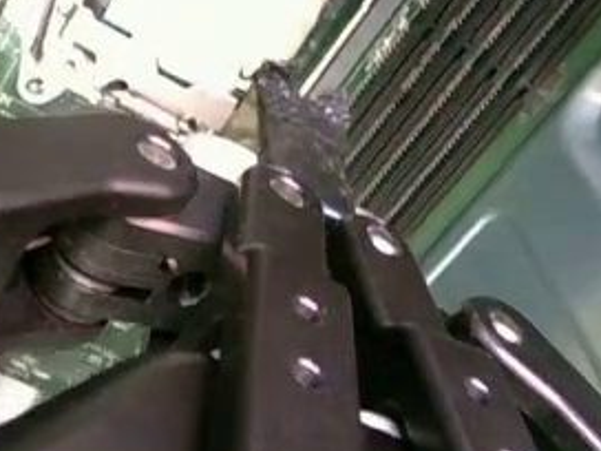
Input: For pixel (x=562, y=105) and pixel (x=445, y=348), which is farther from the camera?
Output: Pixel (x=562, y=105)
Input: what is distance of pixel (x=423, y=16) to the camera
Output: 21.8 cm
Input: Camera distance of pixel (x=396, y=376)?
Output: 10.0 cm
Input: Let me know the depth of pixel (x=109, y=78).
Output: 21.4 cm
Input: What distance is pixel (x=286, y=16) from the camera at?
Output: 20.7 cm
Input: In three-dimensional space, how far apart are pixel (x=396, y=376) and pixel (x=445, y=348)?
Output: 0.7 cm
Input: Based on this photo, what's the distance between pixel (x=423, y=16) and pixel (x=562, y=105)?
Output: 4.6 cm
